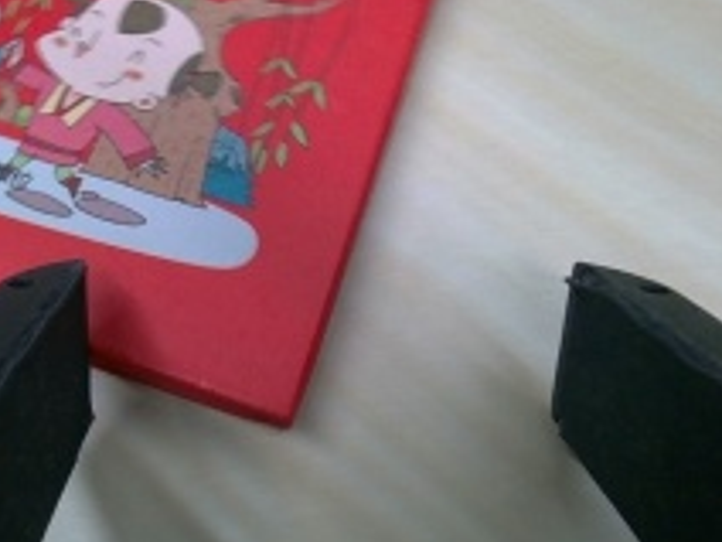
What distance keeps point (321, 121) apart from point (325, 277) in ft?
0.076

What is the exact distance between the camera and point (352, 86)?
0.374 feet

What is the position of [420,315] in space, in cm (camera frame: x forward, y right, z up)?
(11.7, 0.9, -0.7)

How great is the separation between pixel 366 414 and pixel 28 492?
0.174 feet

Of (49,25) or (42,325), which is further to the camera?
(49,25)

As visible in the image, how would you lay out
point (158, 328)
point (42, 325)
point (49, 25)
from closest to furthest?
point (42, 325) → point (158, 328) → point (49, 25)

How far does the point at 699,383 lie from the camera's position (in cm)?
7.1

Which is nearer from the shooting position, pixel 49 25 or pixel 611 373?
pixel 611 373

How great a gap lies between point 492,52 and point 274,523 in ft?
0.293

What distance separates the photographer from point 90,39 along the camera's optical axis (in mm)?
115

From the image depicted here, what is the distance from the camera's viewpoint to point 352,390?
0.111m

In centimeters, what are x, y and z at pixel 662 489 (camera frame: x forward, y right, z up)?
(7.7, 2.9, -2.1)

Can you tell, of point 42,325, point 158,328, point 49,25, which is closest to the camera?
point 42,325

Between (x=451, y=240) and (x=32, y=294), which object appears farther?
(x=451, y=240)

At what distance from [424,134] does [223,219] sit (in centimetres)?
4.4

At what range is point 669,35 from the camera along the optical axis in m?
0.142

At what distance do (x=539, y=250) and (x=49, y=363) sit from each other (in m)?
0.079

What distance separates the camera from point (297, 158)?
10.6 cm

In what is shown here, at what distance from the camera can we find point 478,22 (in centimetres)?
14.0

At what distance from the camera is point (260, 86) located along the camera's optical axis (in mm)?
112

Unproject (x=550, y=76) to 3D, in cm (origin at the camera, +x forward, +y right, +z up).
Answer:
(13.6, 3.3, 3.4)

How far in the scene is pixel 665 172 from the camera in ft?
0.427
